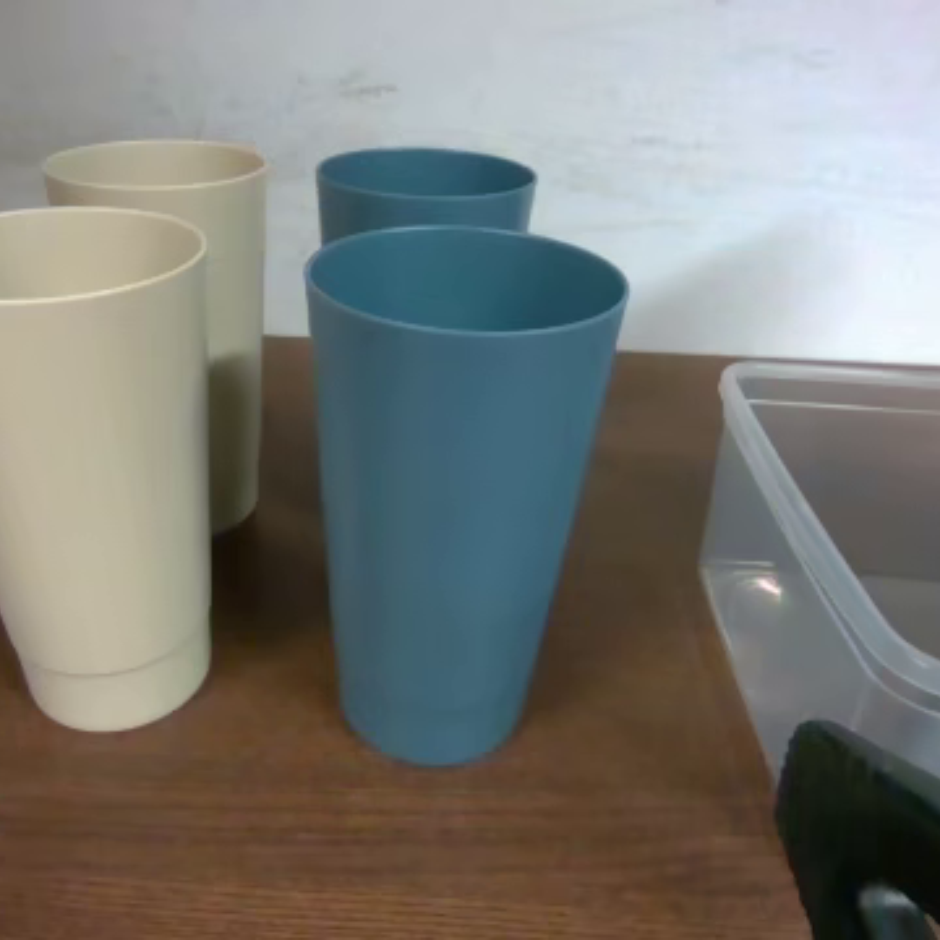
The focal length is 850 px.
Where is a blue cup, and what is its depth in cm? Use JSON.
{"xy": [429, 591], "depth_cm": 25.0}
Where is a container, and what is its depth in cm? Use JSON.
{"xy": [870, 453], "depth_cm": 36.2}
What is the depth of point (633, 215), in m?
0.57
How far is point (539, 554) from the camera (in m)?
0.25
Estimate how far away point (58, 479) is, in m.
0.24
